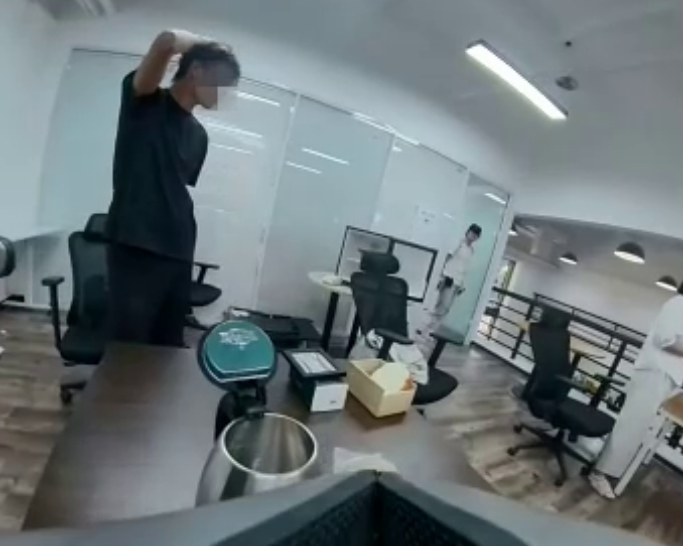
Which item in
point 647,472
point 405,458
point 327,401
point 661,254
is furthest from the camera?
point 661,254

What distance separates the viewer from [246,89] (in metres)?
2.776

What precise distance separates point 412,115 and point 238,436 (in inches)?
146.85

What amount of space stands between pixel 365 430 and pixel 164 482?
43.4 cm

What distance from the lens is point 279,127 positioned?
2935mm

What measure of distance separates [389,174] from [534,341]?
233.8 cm

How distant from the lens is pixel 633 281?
3.574m

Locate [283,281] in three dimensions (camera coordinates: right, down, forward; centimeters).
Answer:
(-61.6, 7.8, 322.8)

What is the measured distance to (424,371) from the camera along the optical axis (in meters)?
1.762

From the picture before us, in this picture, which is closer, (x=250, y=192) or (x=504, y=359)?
(x=250, y=192)

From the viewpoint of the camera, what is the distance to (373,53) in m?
3.047

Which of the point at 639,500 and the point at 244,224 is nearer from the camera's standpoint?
the point at 639,500

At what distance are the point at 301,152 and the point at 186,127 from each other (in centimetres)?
202.4

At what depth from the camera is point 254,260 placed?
3.100 meters

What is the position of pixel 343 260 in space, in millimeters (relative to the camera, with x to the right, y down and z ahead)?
(15, -105, 2618)

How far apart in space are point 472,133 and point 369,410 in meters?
3.908

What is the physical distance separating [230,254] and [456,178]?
278.3cm

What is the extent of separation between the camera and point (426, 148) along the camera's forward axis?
11.338 ft

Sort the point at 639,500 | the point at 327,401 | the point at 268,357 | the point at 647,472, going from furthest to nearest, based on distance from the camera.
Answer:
the point at 647,472 → the point at 639,500 → the point at 327,401 → the point at 268,357

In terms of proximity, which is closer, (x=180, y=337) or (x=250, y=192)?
(x=180, y=337)

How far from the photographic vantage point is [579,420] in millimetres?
1441

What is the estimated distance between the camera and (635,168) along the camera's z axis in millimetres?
2533

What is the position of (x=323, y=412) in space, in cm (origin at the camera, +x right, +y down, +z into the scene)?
(-4.9, 32.9, 68.0)
